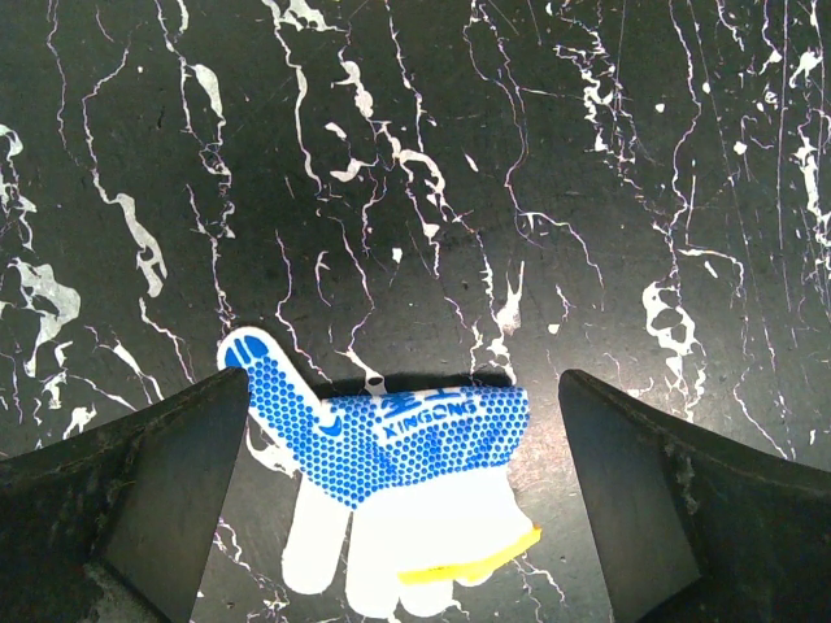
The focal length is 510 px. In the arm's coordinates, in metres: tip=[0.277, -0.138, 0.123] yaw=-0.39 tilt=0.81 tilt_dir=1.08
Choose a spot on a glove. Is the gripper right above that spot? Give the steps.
Glove: pixel (410, 461)
Going straight down, the gripper lands at: (383, 338)
Error right in the image ≈ 0.012 m
Error up in the image ≈ -0.058 m
Image right, in the arm's axes = (cos(yaw), sin(yaw)) = (cos(-0.39), sin(-0.39)) = (0.925, -0.380)
Image up, in the arm's axes = (-sin(yaw), cos(yaw)) = (0.380, 0.925)
Move = error right * image right + error up * image up = 0.012 * (0.925, -0.380) + (-0.058) * (0.380, 0.925) = (-0.011, -0.058) m
Target = tip + move = (0.277, -0.138) + (-0.011, -0.058) = (0.266, -0.196) m
Distance to move = sqrt((-0.011)^2 + (-0.058)^2) = 0.059 m
Lined up (within 0.02 m)? 0.059 >= 0.02, so no
